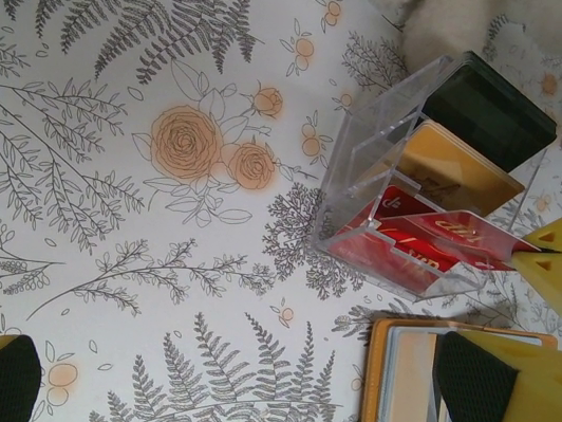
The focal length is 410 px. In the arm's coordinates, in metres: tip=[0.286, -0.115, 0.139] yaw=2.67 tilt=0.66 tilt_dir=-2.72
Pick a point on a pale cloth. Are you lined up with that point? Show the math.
Pale cloth: at (48, 106)
Spot straight below the gripper: (127, 281)
Gap right in the picture: about -0.038 m
Gap up in the picture: about 0.085 m
Picture right, in the arm's axes = (cos(yaw), sin(yaw)) = (cos(2.67), sin(2.67)) = (-0.891, 0.454)
Picture up, in the arm's axes = (-sin(yaw), cos(yaw)) = (-0.454, -0.891)
Move = gap right * picture right + gap up * picture up = -0.038 * (-0.891, 0.454) + 0.085 * (-0.454, -0.891) = (-0.005, -0.093) m
Goal = tip + move = (0.286, -0.115) + (-0.005, -0.093) = (0.281, -0.208) m
Length of the move = sqrt((-0.005)^2 + (-0.093)^2) = 0.093 m
Lined up (within 0.02 m)? 0.093 >= 0.02, so no
